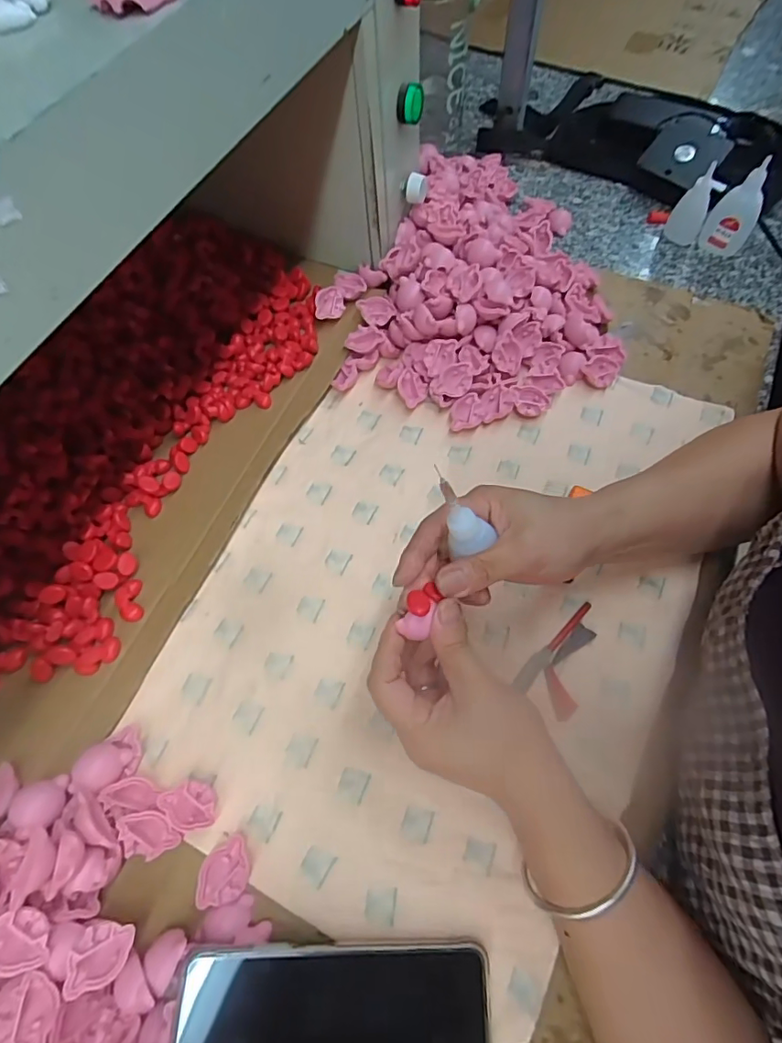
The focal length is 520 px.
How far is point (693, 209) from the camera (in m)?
0.53
